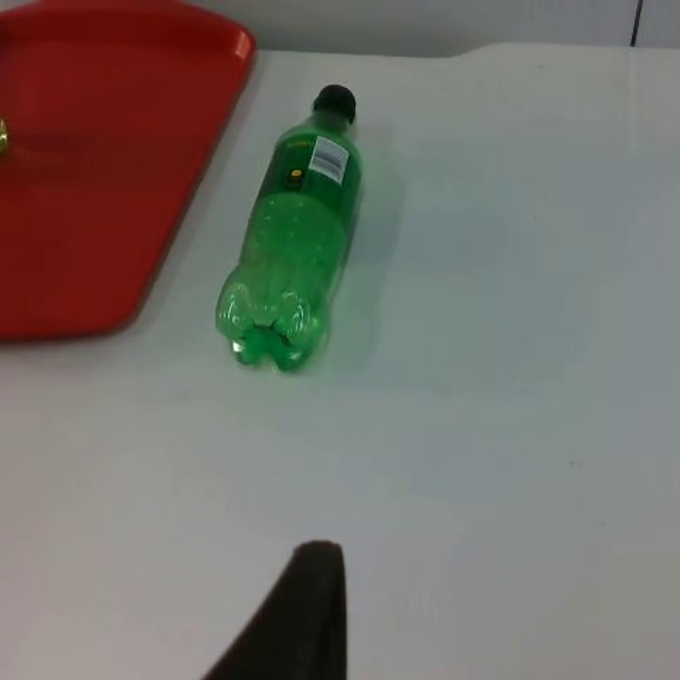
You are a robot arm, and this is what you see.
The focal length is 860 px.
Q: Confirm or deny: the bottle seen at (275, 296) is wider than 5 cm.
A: Yes.
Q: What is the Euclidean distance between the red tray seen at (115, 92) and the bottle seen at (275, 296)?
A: Roughly 32.2 cm.
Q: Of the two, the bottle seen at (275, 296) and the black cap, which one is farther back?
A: The black cap.
